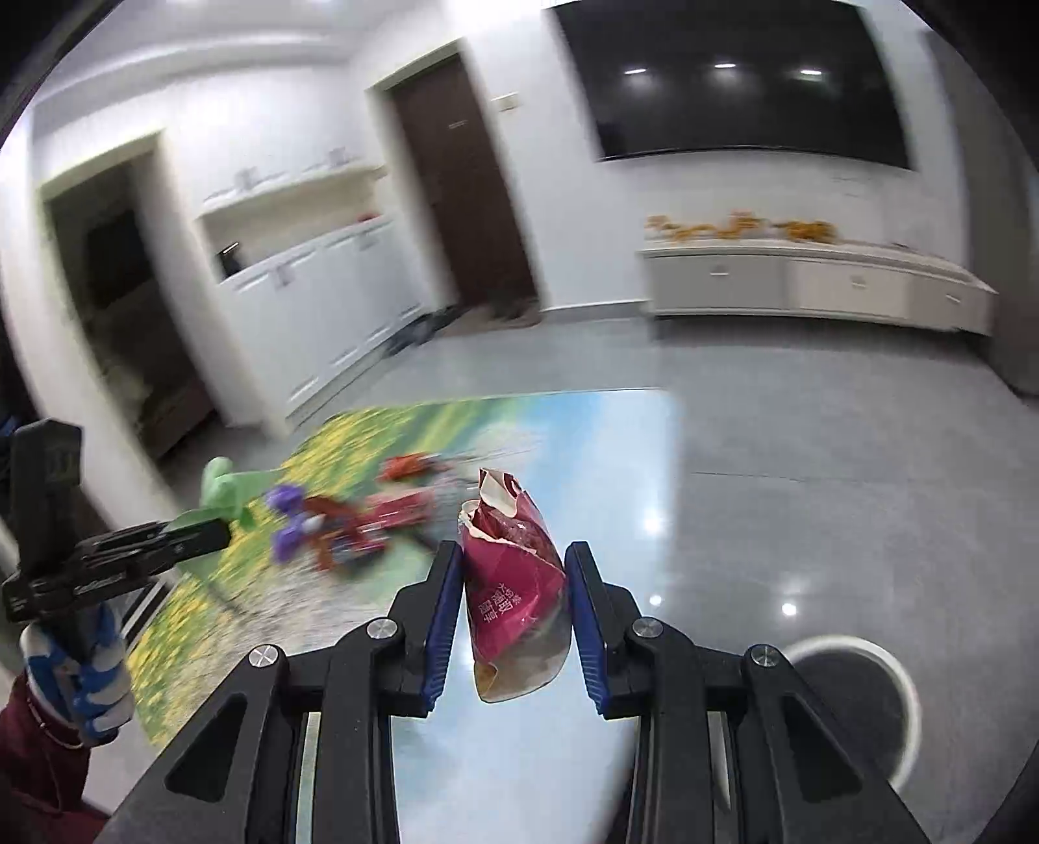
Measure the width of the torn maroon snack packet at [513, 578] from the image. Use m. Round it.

I'd say 0.03 m.

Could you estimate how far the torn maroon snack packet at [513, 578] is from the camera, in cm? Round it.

Depth: 11 cm.

